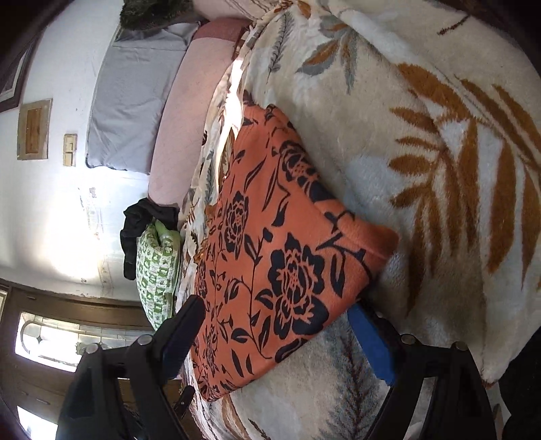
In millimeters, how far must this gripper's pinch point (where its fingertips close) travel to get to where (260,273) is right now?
29

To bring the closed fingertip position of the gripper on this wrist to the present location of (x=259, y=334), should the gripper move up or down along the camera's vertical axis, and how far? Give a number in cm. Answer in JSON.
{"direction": "down", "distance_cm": 4.0}

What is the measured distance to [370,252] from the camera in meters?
0.080

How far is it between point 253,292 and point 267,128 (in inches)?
5.61

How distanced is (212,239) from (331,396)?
24.6cm

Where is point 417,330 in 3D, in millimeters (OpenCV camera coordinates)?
(67, 43, 74)

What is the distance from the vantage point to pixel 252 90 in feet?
0.928

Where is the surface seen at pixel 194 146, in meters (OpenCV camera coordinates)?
(-0.246, -0.280, 0.558)

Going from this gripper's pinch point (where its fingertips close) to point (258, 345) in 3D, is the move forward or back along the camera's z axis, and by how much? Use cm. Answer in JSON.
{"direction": "forward", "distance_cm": 2.5}

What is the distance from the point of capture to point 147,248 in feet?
2.113

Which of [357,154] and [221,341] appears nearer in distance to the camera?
[357,154]

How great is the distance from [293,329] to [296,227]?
6.2 cm

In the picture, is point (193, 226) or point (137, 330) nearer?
point (193, 226)

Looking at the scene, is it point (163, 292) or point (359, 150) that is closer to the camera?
point (359, 150)

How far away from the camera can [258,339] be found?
0.153 m

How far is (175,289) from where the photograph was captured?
746 mm

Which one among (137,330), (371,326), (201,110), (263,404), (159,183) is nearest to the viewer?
(371,326)

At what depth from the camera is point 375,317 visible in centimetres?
8.3

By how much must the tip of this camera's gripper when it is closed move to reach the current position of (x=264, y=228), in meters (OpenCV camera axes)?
(-0.008, -0.044, 0.020)

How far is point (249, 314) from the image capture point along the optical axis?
0.543ft

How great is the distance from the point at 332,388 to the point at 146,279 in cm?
76.8

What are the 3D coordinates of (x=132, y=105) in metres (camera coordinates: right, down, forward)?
(-0.507, -0.473, 0.492)

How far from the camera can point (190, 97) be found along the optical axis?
1.538 ft

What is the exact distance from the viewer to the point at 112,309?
1050 millimetres

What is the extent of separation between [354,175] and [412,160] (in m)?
0.038

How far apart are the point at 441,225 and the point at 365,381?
9.3 cm

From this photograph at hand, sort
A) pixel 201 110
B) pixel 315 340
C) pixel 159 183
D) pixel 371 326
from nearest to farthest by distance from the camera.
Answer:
pixel 371 326
pixel 315 340
pixel 201 110
pixel 159 183
